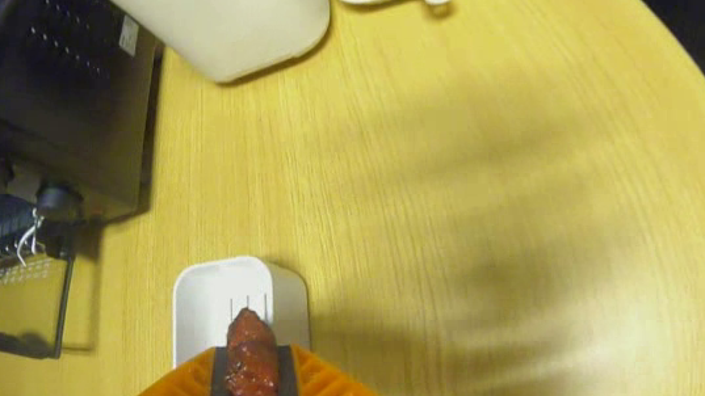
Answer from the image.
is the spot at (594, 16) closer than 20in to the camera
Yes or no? Yes.
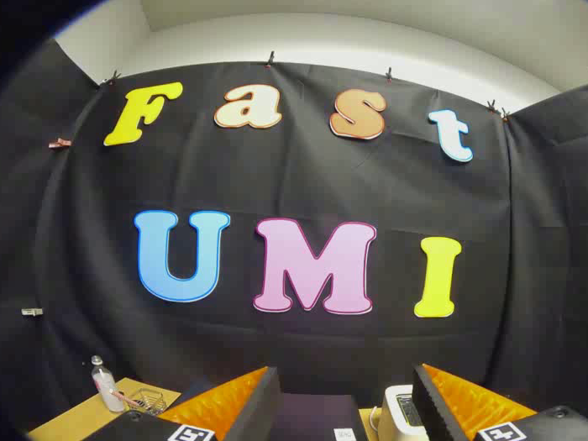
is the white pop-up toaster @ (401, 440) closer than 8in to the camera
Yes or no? No.
